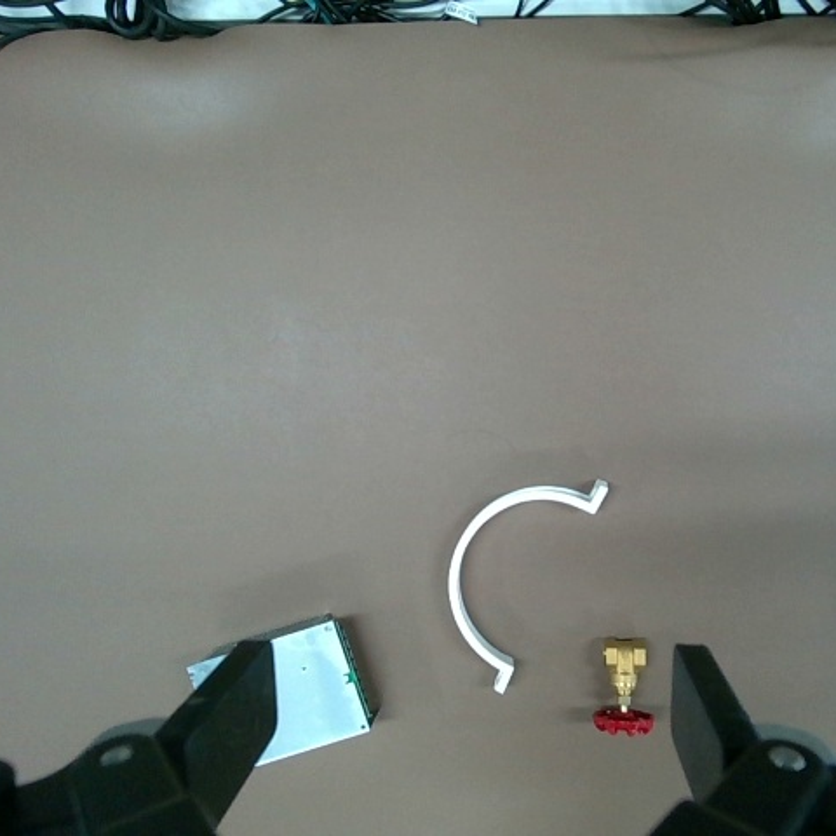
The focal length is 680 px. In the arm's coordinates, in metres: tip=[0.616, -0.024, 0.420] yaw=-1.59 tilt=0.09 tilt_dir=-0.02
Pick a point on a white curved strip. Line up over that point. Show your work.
White curved strip: pixel (589, 504)
Where the gripper would land: (505, 503)
Error right in the image: about 0.070 m
Error up in the image: about -0.002 m
Image right, in the arm's axes = (cos(yaw), sin(yaw)) = (cos(-1.59), sin(-1.59)) = (-0.019, -1.000)
Image up, in the arm's axes = (-sin(yaw), cos(yaw)) = (1.000, -0.019)
Move = error right * image right + error up * image up = 0.070 * (-0.019, -1.000) + (-0.002) * (1.000, -0.019) = (-0.003, -0.070) m
New position = tip + move = (0.616, -0.024) + (-0.003, -0.070) = (0.613, -0.094) m
Length of the move = sqrt((-0.003)^2 + (-0.070)^2) = 0.070 m
Already lined up (within 0.02 m)? 0.070 >= 0.02, so no
